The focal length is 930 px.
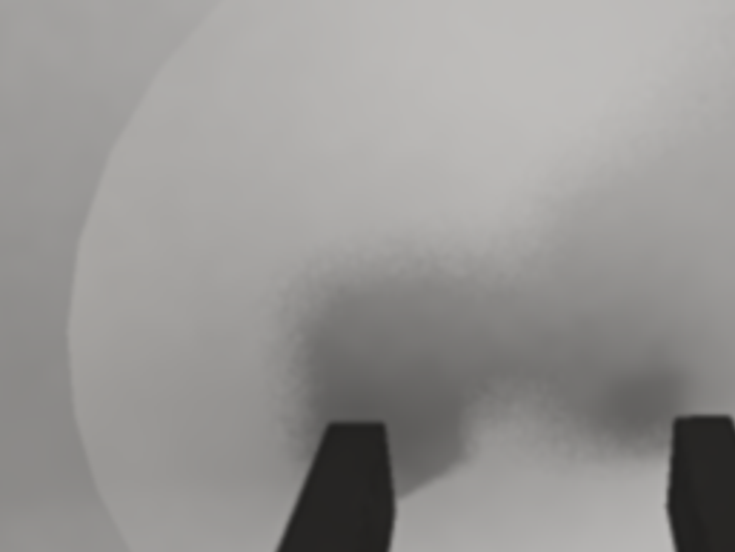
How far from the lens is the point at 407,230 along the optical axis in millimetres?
106

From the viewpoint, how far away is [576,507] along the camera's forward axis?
0.122 metres

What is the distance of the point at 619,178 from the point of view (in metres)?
0.105

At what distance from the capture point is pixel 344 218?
0.106 meters

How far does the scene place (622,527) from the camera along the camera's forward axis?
123mm
